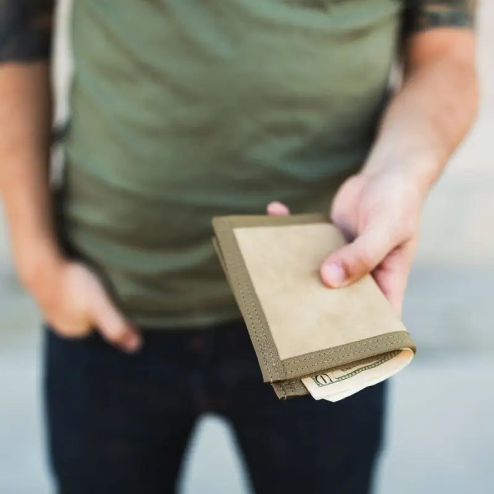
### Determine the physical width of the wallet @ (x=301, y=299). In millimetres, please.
86

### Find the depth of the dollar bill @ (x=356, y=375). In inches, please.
19.7

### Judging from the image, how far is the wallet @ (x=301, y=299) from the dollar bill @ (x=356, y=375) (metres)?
0.060

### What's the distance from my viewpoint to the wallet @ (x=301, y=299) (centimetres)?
52.7

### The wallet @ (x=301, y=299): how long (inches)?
4.8

